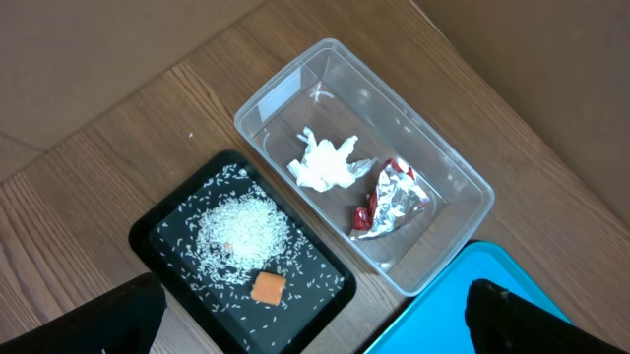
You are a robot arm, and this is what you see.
side shift to align with the red packet at pixel (363, 218) ... right by 6.6 centimeters
end effector to the red packet at pixel (363, 218) axial ... 30.3 centimeters
